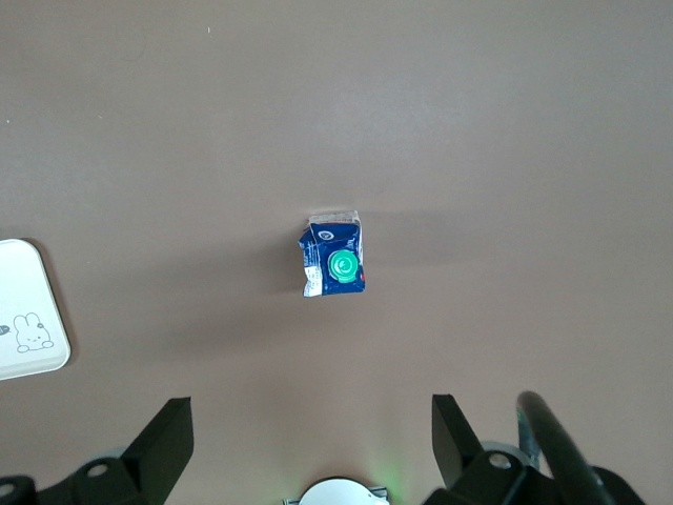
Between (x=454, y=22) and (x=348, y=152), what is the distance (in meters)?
0.24

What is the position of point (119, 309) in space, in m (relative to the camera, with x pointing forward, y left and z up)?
(0.655, 0.356, -0.090)

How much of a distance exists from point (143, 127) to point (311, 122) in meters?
0.25

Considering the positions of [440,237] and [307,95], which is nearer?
[307,95]

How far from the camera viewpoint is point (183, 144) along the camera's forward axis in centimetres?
60.9

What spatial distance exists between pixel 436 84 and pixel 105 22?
48.5 cm

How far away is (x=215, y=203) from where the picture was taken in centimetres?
62.7

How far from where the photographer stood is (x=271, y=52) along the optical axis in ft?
1.92

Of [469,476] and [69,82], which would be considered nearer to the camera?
[469,476]

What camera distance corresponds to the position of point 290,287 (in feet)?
2.15

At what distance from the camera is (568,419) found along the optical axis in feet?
2.33

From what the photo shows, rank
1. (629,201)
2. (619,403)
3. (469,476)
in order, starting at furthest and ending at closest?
(619,403) → (629,201) → (469,476)

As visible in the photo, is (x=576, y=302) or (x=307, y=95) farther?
(x=576, y=302)

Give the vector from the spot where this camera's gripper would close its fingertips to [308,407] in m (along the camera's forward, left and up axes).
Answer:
(0.532, 0.041, -0.203)

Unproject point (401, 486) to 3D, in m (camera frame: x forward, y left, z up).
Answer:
(0.731, -0.112, -0.420)

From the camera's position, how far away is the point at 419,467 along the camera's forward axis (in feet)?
2.37

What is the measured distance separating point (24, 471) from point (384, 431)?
0.63 meters

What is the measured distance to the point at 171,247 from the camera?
63.8cm

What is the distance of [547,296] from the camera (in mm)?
666

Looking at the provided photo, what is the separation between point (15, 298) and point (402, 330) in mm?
620

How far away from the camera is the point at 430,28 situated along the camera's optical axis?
0.58 m

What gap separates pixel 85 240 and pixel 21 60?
269 millimetres

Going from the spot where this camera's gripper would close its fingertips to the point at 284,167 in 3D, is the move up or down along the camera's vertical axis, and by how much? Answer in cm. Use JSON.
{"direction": "up", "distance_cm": 19.1}

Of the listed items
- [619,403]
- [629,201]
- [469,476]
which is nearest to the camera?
[469,476]

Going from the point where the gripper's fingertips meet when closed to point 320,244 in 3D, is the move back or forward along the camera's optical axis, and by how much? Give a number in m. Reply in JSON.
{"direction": "forward", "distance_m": 0.277}

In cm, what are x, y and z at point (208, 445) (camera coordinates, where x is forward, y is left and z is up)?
(70.6, 22.8, -33.4)

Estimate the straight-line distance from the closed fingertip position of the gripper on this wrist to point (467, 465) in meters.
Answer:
0.07
